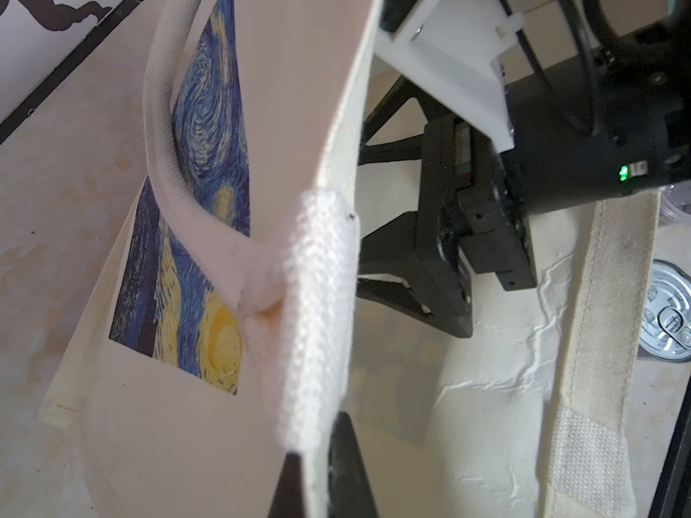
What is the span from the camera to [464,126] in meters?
0.151

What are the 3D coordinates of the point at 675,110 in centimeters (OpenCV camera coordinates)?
(11.4, -4.9, 13.3)

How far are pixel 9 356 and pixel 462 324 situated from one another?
1.262 ft

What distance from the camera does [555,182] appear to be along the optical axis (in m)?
0.154

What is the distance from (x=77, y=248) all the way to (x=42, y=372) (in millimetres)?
109

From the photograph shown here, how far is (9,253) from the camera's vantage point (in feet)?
1.064

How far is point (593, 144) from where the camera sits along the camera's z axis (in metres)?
0.143

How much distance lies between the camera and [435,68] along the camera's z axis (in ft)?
0.413

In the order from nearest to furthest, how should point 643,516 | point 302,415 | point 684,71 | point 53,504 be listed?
1. point 302,415
2. point 684,71
3. point 53,504
4. point 643,516

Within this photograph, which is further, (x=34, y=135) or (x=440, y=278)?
(x=34, y=135)

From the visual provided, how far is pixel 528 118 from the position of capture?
0.495 feet

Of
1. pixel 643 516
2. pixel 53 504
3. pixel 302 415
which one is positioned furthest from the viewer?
pixel 643 516

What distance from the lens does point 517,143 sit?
0.153 meters

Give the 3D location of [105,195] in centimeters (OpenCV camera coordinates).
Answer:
(-24.7, -6.1, 34.7)

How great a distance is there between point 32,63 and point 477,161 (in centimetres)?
49.5

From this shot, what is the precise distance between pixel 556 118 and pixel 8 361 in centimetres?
44.0

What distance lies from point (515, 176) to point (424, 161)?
38 millimetres

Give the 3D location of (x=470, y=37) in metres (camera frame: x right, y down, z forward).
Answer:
(0.046, -0.077, 0.134)

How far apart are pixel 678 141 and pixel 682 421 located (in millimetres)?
345

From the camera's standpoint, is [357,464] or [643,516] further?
[643,516]

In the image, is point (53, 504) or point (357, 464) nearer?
point (357, 464)

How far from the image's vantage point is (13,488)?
0.288m

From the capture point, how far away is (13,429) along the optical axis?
29.6 centimetres
